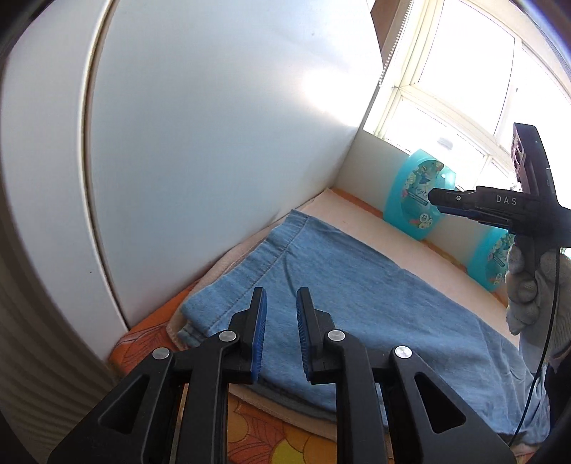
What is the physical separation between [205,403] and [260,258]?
18.6 centimetres

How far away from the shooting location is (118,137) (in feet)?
0.21

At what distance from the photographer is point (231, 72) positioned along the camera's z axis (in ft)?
0.32

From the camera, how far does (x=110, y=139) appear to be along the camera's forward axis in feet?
0.20

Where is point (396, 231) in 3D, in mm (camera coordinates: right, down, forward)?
(284, -13, 494)

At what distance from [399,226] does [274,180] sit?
1.346 ft

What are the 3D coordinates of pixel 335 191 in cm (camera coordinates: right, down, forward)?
(14.1, -11.9, 56.4)

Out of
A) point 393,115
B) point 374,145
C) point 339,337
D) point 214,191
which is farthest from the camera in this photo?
point 393,115

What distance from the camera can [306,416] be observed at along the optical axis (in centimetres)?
11.3

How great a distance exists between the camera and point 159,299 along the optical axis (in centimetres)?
15.1

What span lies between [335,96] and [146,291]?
318mm

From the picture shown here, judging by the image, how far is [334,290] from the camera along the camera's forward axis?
226mm

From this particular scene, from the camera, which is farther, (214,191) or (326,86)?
(326,86)

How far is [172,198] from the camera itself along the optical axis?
0.391 feet

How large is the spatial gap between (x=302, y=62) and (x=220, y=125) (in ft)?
0.33

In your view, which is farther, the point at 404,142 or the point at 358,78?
the point at 404,142

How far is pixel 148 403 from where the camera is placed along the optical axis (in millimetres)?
39

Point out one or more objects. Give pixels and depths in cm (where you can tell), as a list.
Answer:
- pants [357,296]
- window [464,71]
- white wall panel [214,125]: 11.5 cm
- orange flowered cloth [286,443]
